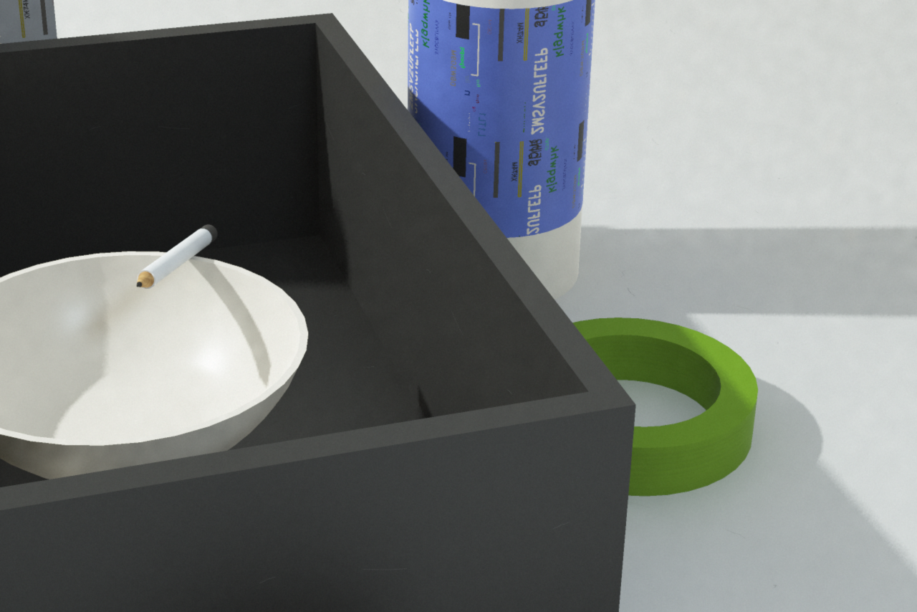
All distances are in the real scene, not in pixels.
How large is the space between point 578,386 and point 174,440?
14.1cm

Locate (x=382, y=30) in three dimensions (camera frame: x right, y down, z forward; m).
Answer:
(-0.051, -0.187, 1.206)

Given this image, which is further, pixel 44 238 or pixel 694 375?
pixel 44 238

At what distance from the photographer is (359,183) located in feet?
2.737

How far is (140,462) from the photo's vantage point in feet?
2.024

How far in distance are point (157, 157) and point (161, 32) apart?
2.48 inches

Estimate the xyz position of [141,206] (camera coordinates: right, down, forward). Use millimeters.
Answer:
(-159, -50, 890)

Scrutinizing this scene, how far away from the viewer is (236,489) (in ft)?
1.767

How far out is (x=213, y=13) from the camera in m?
1.228

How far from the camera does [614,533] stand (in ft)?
1.957

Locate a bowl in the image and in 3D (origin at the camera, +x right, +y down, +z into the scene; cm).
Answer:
[138,361], at (-13.0, 2.3, 72.1)

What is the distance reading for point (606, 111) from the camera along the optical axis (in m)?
1.091

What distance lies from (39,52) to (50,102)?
2.6cm

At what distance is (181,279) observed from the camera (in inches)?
28.57

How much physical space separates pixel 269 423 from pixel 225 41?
0.203m

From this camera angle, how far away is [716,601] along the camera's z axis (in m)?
0.676

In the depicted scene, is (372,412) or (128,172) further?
(128,172)

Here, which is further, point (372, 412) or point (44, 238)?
point (44, 238)
